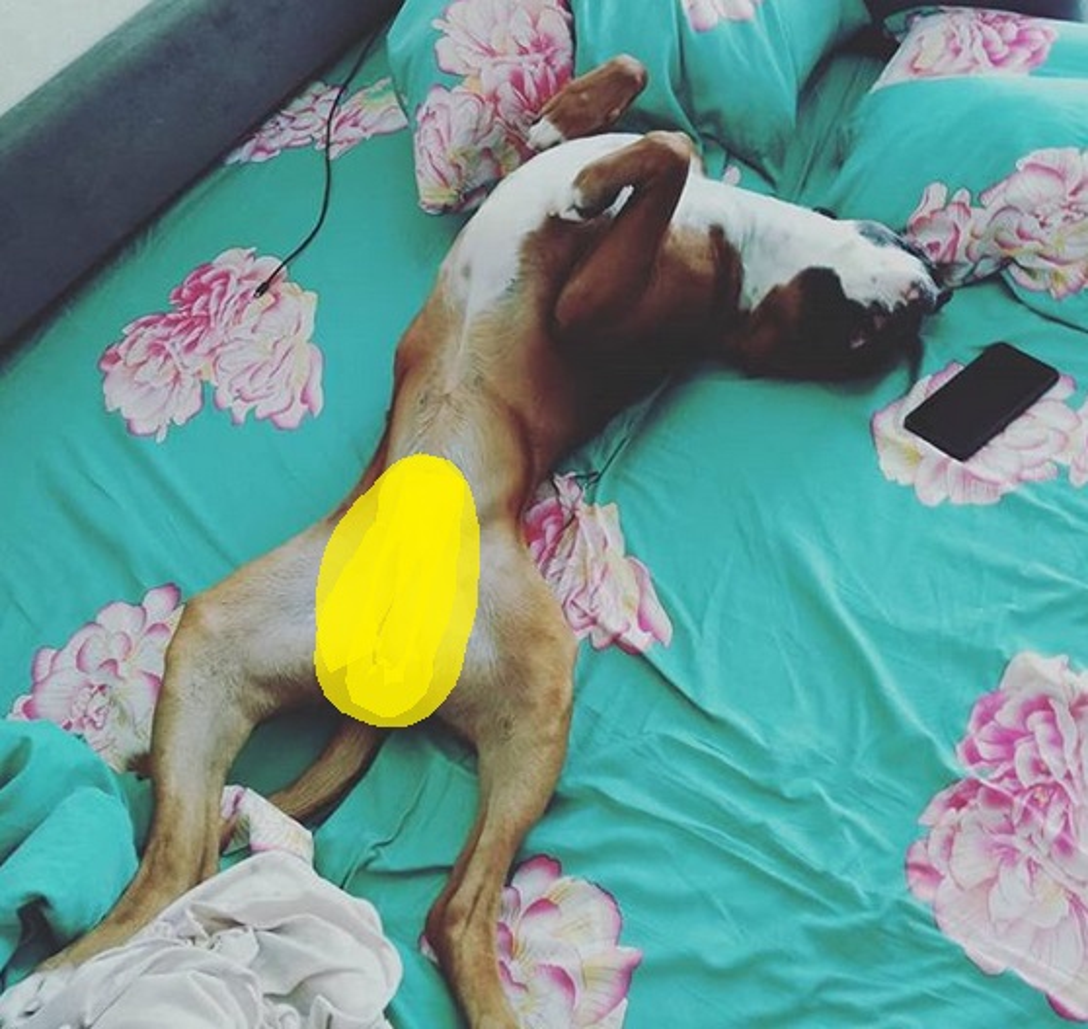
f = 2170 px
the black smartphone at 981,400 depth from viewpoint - 2.09 meters
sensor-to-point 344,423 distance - 2.26 meters
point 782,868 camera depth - 1.84 meters
